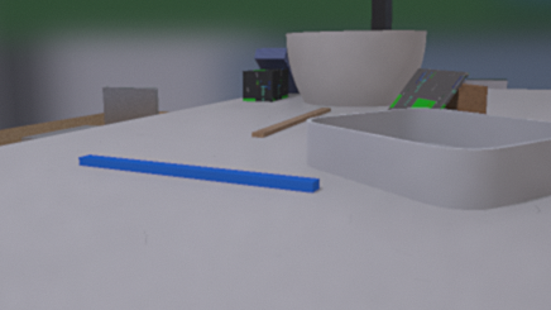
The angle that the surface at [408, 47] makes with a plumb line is 6 deg.
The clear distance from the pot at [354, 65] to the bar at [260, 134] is 6 centimeters.
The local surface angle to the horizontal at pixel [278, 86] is 90 deg.
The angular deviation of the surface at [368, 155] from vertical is 0 deg.
